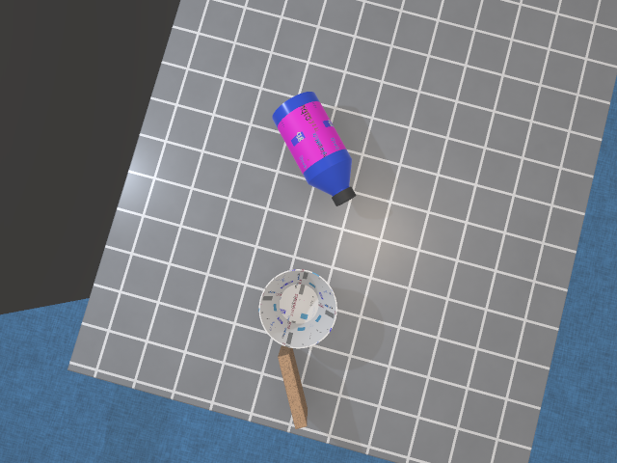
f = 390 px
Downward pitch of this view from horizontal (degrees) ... 86°
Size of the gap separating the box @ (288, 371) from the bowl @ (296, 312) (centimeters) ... 0.6 centimetres
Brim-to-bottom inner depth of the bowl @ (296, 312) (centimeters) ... 5.0 centimetres
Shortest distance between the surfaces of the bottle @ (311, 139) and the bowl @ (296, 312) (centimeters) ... 9.2 centimetres
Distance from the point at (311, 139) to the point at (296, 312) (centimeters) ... 23.0 centimetres
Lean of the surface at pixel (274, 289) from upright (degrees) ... 22°
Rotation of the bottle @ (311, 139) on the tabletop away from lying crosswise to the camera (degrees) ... 61°
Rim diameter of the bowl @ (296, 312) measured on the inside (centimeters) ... 9.4 centimetres
